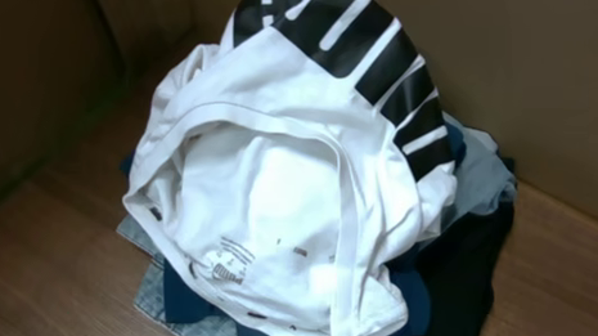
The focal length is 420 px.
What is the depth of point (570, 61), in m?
0.314
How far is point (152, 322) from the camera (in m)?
0.360
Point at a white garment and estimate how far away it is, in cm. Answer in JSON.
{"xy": [278, 201], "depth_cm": 27.3}
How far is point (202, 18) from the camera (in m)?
0.516
